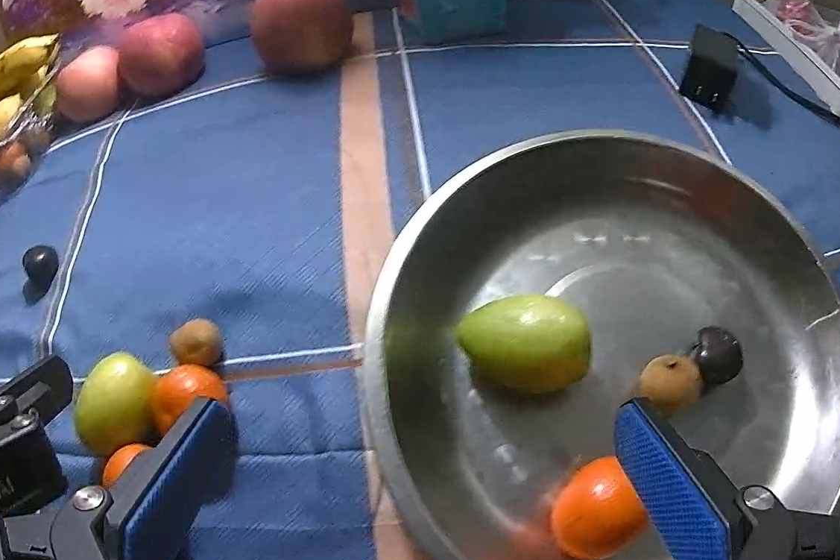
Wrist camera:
Suppose the dark plum at 717,352 gets flicked horizontally so it leaves the picture as soon as possible. Does it go right or left?
A. right
B. left

A

Would tapping the black adapter at 707,67 from the right move it closer to the middle of the image?
A. no
B. yes

B

